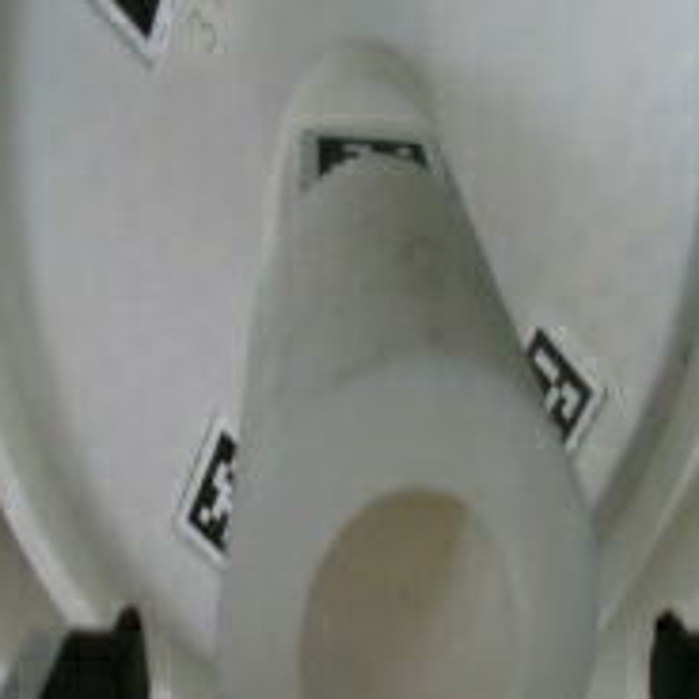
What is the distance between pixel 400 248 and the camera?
0.07 m

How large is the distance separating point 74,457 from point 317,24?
94 millimetres

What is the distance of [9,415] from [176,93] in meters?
0.07

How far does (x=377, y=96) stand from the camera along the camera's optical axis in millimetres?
131

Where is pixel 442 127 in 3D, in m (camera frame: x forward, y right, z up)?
(0.149, 0.023, 0.031)

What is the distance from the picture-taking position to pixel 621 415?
167mm

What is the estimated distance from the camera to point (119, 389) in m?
0.16

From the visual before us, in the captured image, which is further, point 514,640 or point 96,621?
point 96,621

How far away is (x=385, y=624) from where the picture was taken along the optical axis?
3.24 inches

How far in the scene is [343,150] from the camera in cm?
11.1

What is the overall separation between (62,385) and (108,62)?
0.05m

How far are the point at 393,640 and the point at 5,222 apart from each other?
12.1 cm

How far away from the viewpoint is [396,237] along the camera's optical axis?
0.243 feet

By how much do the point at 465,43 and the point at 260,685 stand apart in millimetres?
106

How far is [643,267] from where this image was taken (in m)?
0.16

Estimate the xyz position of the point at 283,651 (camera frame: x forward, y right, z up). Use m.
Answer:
(0.067, -0.007, -0.019)

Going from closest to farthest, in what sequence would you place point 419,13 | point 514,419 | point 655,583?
point 514,419, point 419,13, point 655,583

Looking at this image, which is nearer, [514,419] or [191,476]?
[514,419]

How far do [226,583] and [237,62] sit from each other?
0.316ft

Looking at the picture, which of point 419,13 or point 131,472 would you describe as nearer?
point 419,13

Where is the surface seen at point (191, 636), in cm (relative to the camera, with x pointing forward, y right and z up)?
(18.1, -4.7, -4.9)

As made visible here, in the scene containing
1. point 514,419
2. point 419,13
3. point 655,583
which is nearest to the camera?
point 514,419

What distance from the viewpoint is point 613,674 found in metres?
0.17
